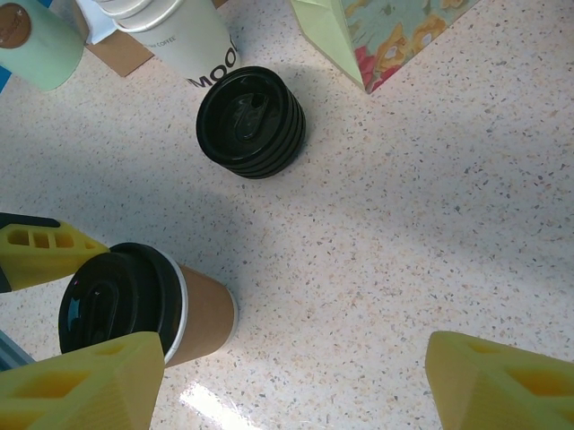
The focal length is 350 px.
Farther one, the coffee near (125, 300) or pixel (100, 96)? Pixel (100, 96).
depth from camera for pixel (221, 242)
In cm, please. Approx. 33.3 cm.
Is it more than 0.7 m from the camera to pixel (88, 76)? No.
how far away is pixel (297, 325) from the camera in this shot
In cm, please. Approx. 28.3 cm.
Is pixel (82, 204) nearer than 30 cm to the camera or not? No.
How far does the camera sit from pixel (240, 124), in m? Approx. 0.313 m.
